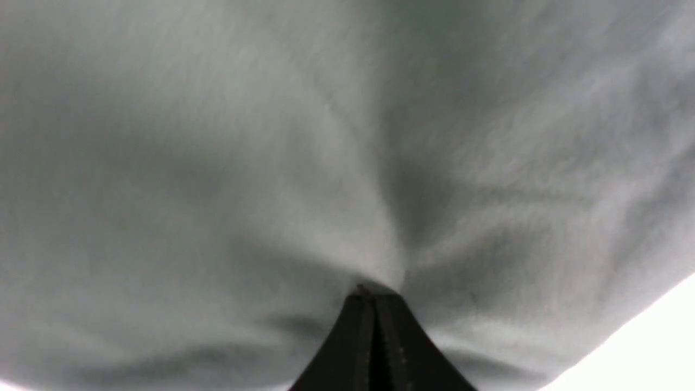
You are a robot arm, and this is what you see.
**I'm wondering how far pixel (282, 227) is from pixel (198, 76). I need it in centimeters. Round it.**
Estimated: 3 cm.

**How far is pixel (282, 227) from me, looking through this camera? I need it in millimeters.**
Its depth is about 107 mm.

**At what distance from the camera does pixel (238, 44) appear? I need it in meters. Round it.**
Around 0.09 m.

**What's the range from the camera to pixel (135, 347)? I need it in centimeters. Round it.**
Close to 12 cm.

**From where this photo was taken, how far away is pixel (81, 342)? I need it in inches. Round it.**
Approximately 5 in.

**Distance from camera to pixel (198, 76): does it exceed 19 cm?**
no

